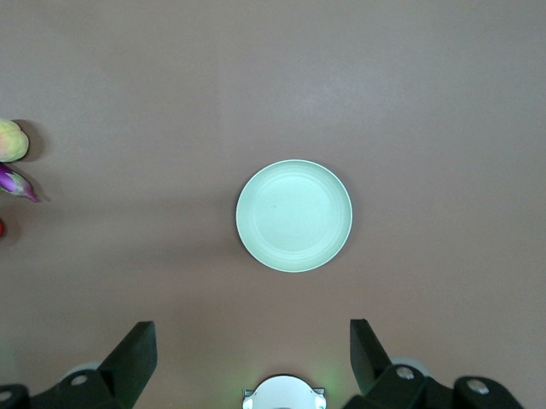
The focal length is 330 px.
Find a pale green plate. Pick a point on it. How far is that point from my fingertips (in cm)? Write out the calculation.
Where the fingertips would meet: pixel (253, 325), depth ≈ 16.4 cm
Pale green plate: pixel (293, 216), depth ≈ 66.0 cm
Forward = object depth - fingertip depth = 66.0 - 16.4 = 49.6 cm
Right of the fingertips ≈ 4.8 cm
Down from the fingertips ≈ -3.9 cm
Total distance = sqrt(forward^2 + right^2 + down^2) = sqrt(49.6^2 + 4.8^2 + (-3.9)^2) = 50.0 cm
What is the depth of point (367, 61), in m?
0.604
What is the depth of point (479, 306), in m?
0.695
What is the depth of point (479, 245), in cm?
66.8
